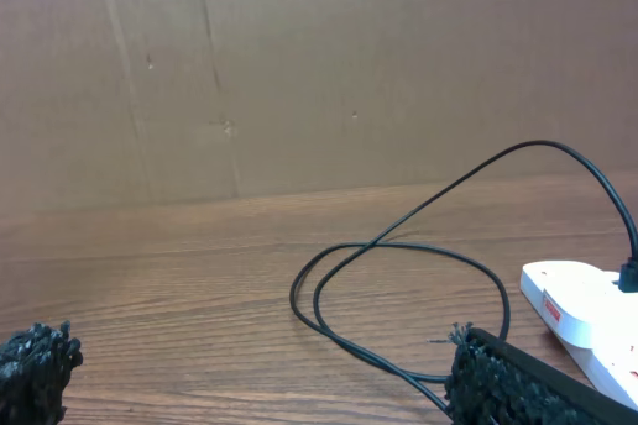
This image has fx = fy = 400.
What is the Euclidean distance from the gripper fingertips to the connector seen at (634, 269)?
a) 296 mm
b) 151 mm
-> a
How far away is the power strip seen at (605, 321) from the hand's fingertips?
a) 462 mm
b) 166 mm
c) 277 mm
d) 99 mm
-> c
